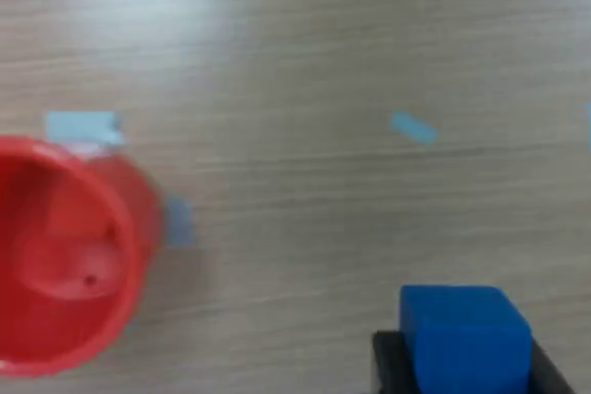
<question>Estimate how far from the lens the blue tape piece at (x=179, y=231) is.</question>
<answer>31.5 centimetres</answer>
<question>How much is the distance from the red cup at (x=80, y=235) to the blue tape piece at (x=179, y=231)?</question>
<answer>5.0 centimetres</answer>
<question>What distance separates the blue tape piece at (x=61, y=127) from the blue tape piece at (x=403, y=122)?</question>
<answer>16.6 centimetres</answer>
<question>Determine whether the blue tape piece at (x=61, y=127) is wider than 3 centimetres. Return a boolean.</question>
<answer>false</answer>
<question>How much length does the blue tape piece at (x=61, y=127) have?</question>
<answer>3.4 centimetres</answer>
